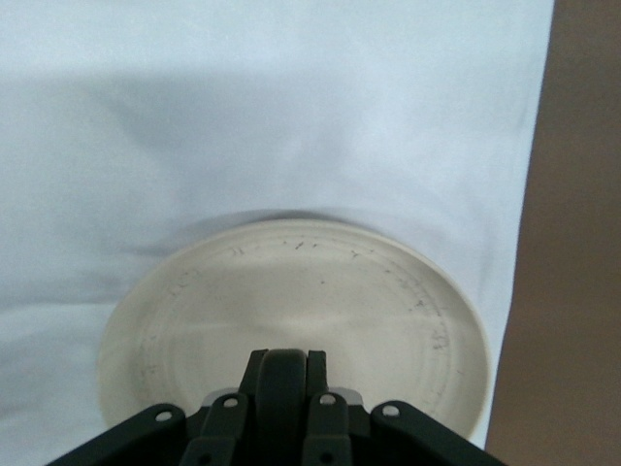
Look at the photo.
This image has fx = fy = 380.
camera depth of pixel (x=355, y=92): 7.3 inches.
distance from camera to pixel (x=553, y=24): 7.0 inches.
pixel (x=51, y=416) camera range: 9.9 inches.
